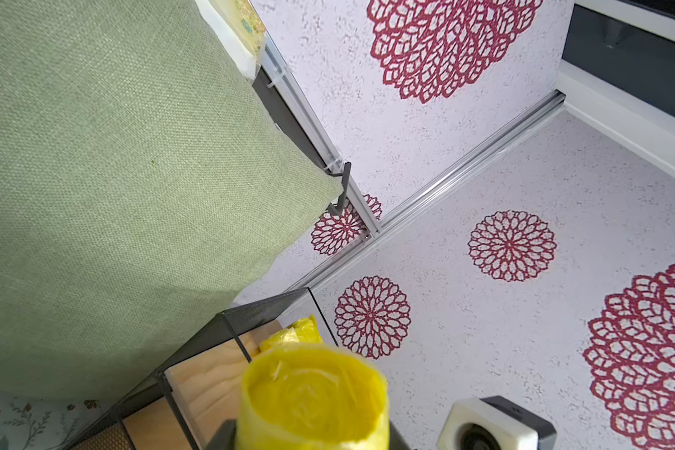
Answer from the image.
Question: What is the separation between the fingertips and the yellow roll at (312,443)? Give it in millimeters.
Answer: approximately 36mm

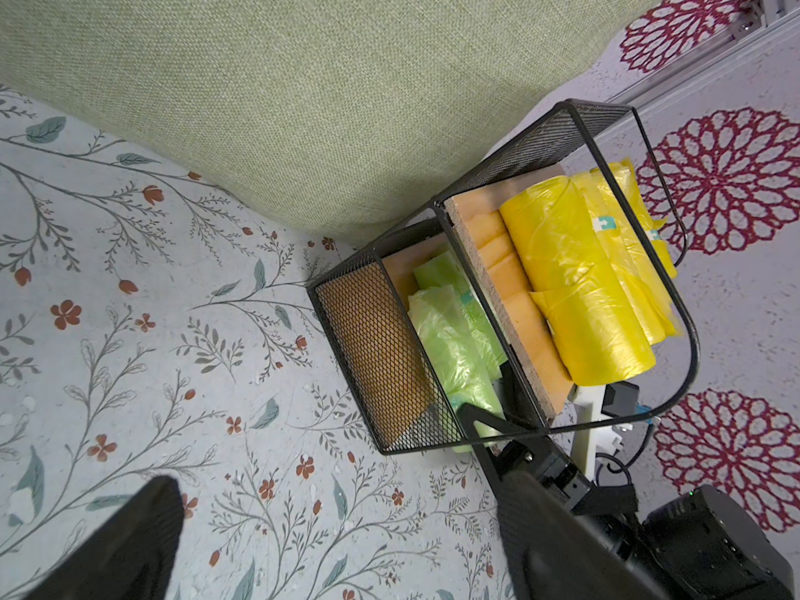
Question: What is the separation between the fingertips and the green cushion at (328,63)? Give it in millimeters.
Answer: approximately 199mm

